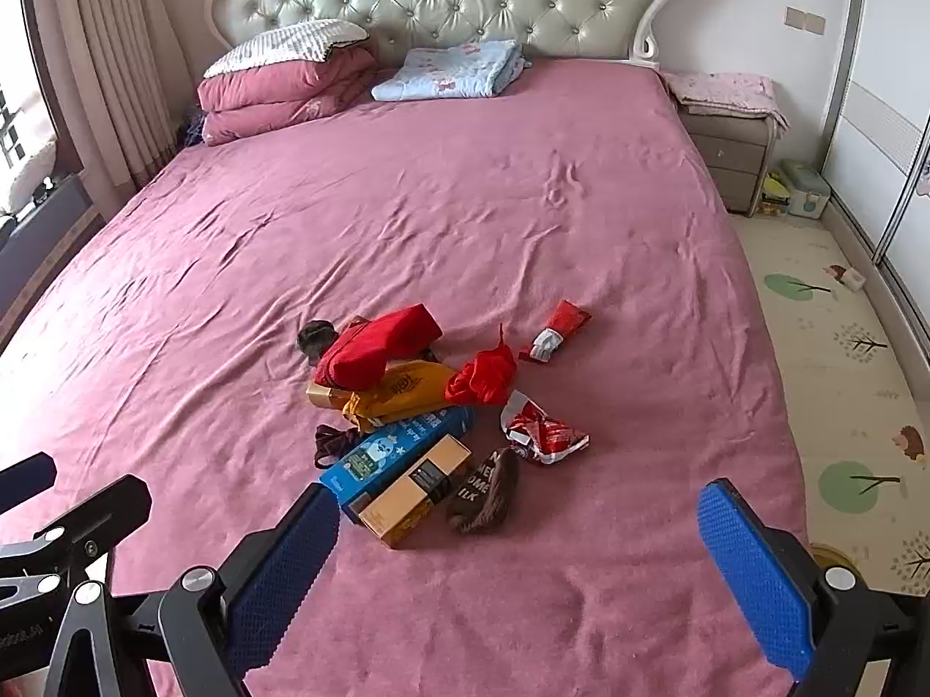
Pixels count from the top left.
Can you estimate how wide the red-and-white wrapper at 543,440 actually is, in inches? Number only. 2.0
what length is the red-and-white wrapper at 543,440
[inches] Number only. 3.4
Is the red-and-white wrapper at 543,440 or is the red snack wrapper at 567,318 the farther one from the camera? red snack wrapper
